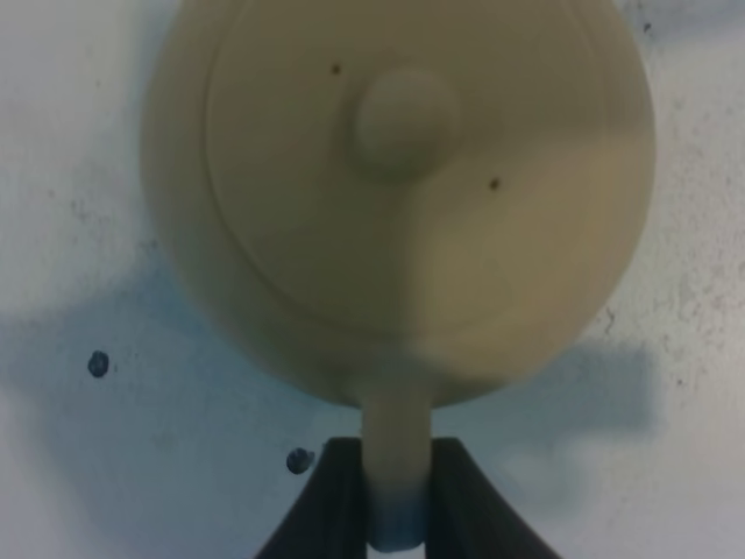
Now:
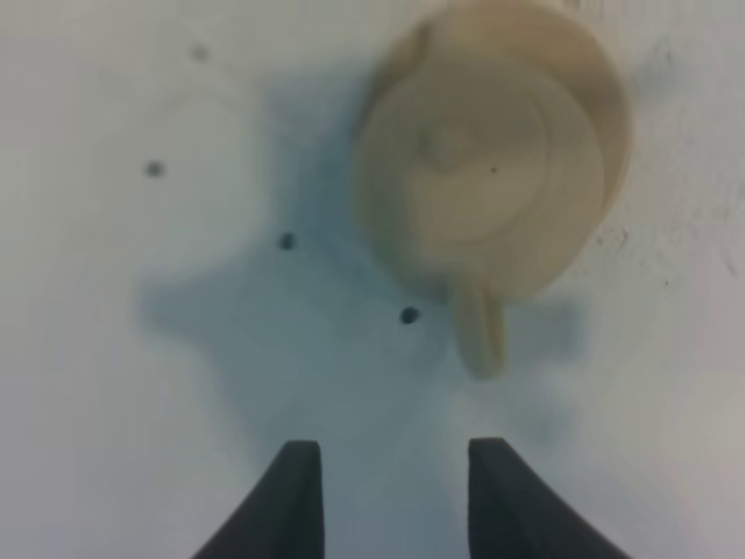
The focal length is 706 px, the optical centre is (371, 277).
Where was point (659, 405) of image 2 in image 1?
out of view
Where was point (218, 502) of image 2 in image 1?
out of view
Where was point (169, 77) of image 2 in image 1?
out of view
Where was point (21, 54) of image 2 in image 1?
out of view
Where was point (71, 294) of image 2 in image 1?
out of view
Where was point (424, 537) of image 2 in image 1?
out of view
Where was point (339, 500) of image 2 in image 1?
out of view
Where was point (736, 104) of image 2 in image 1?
out of view
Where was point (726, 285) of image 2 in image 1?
out of view
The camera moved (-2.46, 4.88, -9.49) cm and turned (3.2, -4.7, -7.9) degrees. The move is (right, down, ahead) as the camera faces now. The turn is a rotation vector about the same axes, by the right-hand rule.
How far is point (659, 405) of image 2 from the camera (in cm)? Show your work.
In image 1: out of view, so can't triangulate
Estimated depth ≈ 27.5 cm
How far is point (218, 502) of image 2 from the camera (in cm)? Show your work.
In image 1: out of view, so can't triangulate
Estimated depth ≈ 34.4 cm
